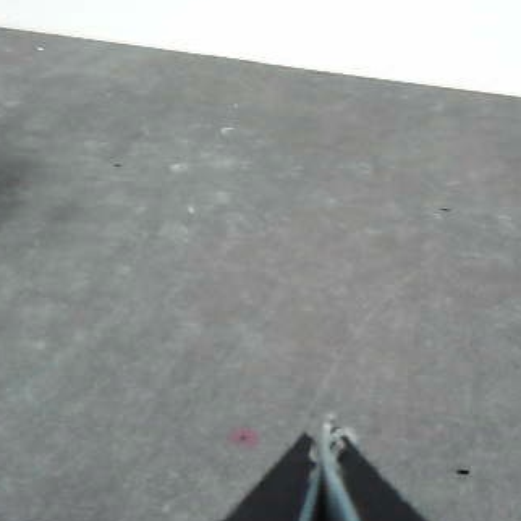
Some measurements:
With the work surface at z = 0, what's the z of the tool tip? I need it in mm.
113 millimetres.
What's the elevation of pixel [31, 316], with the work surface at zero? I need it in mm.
0 millimetres.
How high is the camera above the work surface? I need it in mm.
209 millimetres.
